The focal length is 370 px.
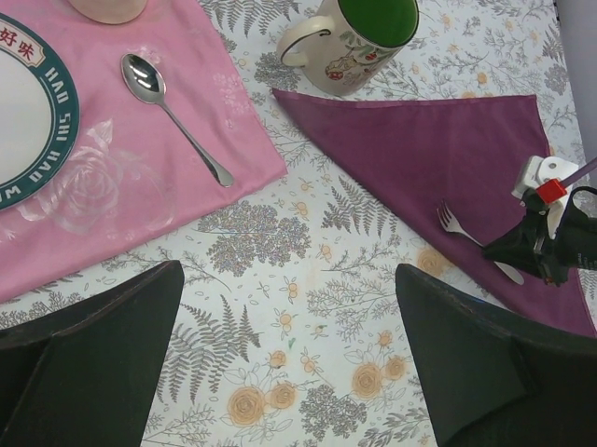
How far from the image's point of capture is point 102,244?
0.353 metres

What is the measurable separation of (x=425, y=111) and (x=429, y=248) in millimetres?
196

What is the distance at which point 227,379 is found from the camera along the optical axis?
1.251ft

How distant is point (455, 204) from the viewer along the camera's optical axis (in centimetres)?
51.5

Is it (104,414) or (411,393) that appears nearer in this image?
(104,414)

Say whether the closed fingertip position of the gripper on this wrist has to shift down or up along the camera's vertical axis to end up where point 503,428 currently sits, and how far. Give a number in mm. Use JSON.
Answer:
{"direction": "down", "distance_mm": 24}

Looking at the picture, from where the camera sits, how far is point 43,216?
341mm

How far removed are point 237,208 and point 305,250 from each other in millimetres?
94

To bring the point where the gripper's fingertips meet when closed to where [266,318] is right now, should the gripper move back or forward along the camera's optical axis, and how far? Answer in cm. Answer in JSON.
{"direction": "forward", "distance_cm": 25.5}

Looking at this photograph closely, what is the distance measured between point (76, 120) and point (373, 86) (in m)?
0.364

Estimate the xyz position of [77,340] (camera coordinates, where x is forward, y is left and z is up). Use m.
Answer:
(0.078, 0.046, -0.024)

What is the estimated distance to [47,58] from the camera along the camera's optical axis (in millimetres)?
346

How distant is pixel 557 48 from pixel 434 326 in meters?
0.772

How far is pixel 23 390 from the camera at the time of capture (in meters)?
0.062

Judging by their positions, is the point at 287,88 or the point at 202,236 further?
the point at 287,88

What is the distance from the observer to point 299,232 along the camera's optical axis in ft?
1.417

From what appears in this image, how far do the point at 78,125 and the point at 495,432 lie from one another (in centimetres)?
39.0

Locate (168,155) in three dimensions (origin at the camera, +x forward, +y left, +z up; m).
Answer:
(0.388, 0.131, 0.075)

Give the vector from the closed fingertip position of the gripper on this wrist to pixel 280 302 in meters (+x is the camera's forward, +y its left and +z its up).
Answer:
(0.263, 0.011, -0.067)

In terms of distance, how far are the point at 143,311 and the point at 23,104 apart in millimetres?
344

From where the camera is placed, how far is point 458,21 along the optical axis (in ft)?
1.876

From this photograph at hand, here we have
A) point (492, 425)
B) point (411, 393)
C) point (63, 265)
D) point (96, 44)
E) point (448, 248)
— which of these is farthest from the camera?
point (448, 248)

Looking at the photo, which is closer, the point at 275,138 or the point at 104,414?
the point at 104,414

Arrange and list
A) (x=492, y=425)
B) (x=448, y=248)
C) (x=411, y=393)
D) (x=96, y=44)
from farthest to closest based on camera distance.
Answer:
1. (x=448, y=248)
2. (x=411, y=393)
3. (x=96, y=44)
4. (x=492, y=425)

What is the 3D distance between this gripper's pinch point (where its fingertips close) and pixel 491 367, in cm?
8.4

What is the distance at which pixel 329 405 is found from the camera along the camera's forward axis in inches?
16.33

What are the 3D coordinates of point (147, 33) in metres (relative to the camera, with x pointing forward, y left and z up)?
(0.394, 0.156, 0.211)
